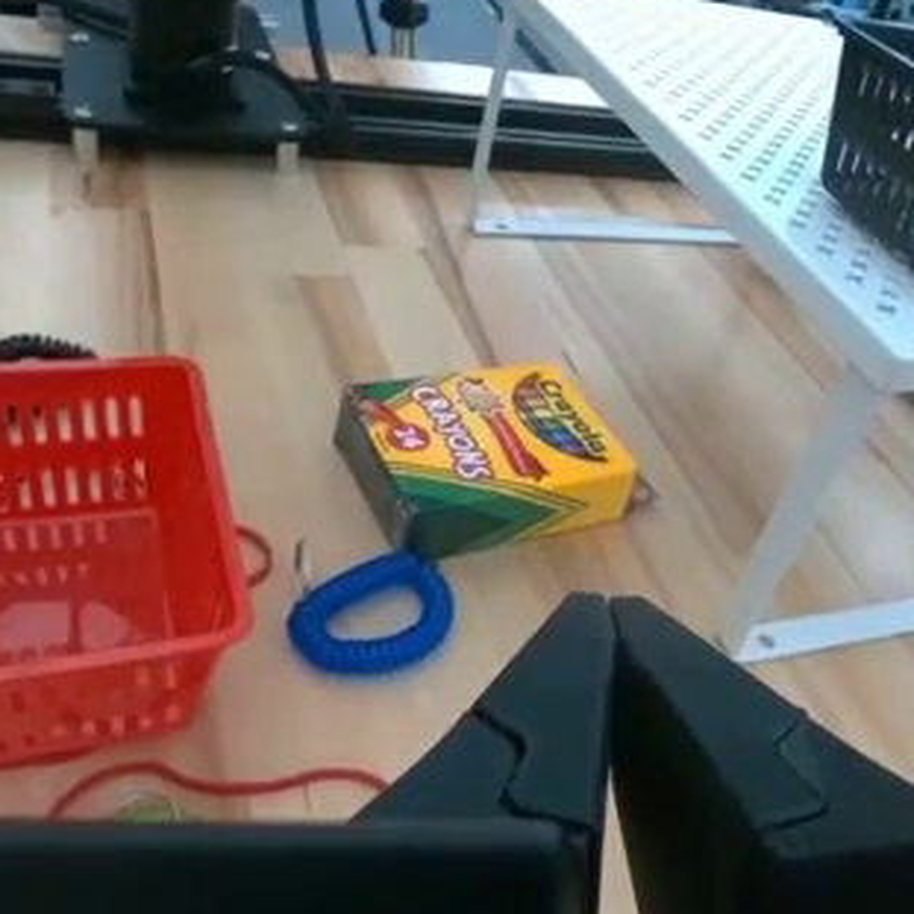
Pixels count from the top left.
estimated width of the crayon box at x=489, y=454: 103 mm
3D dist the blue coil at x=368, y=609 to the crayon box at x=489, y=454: 74 mm
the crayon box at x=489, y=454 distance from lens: 356 mm
